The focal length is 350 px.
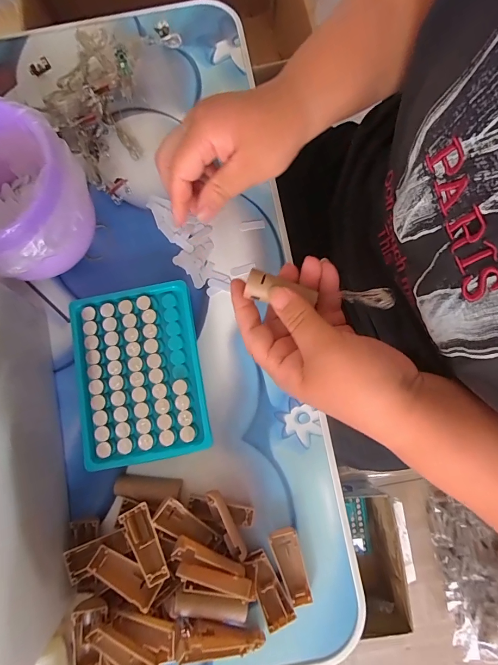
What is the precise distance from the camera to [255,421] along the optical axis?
27.9 cm

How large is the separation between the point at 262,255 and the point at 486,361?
0.184 m

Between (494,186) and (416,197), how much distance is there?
49 mm

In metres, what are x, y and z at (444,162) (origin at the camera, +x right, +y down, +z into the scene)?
(0.107, -0.092, 0.191)

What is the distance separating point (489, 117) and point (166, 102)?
0.913 feet

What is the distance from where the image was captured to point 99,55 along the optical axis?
326 mm

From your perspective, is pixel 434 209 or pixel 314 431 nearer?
pixel 434 209

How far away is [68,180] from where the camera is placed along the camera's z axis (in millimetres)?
238

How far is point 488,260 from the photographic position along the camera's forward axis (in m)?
0.177

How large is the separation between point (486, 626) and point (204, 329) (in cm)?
70.5

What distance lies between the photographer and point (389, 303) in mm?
253

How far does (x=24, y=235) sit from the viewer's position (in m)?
0.225

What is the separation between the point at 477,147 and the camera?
17.4 cm

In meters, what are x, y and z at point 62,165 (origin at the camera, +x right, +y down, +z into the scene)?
(-0.123, -0.109, 0.230)

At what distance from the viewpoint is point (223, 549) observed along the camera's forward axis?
0.818ft

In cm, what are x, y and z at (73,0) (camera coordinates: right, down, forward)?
(-27.8, -52.4, 55.3)

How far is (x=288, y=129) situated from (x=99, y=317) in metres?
0.200

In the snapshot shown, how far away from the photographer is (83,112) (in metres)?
0.305

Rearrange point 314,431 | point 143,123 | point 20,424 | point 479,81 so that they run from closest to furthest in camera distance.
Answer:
point 479,81
point 20,424
point 314,431
point 143,123

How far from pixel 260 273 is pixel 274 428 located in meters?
0.123

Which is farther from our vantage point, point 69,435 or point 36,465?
point 69,435

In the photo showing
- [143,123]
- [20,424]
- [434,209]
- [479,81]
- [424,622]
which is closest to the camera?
[479,81]

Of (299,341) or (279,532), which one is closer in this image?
(299,341)
